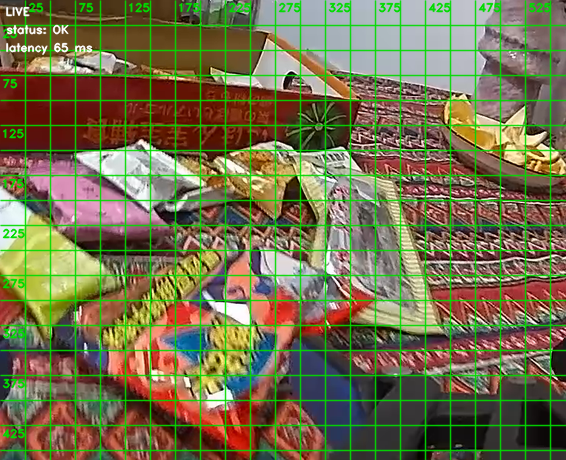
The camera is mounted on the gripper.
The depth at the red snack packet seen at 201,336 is 0.256 m.
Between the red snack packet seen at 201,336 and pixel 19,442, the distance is 0.094 m.
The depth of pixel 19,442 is 0.204 m.
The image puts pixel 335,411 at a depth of 0.118 m.
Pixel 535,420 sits 0.092 m from the camera.
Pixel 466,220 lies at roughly 0.508 m from the camera.
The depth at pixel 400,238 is 0.423 m.
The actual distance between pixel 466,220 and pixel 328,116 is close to 0.157 m.
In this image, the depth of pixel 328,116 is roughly 0.491 m.
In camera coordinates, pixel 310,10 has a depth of 1.727 m.
